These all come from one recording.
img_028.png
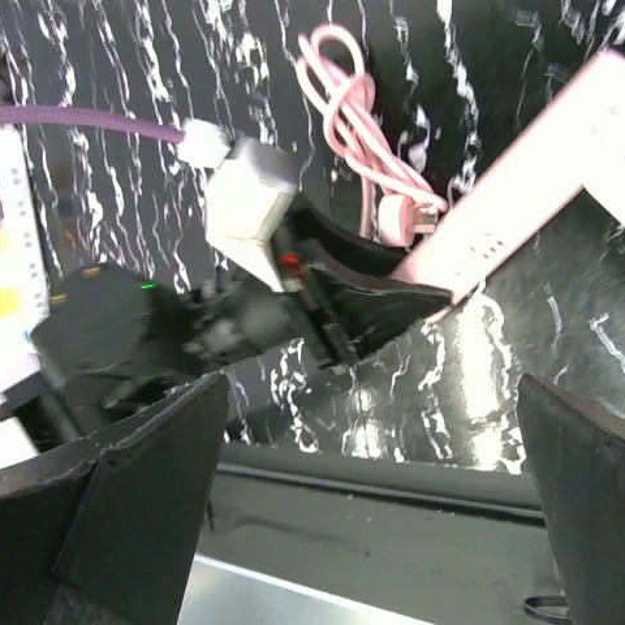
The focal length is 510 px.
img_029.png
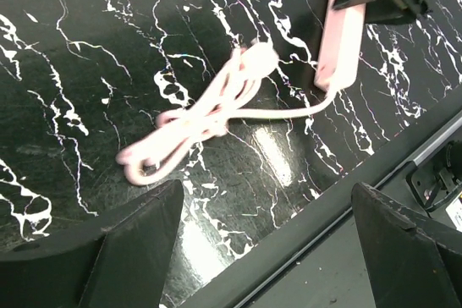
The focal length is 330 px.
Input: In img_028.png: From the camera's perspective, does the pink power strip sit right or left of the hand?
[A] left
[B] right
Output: B
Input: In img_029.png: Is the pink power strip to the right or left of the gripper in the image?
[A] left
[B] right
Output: B
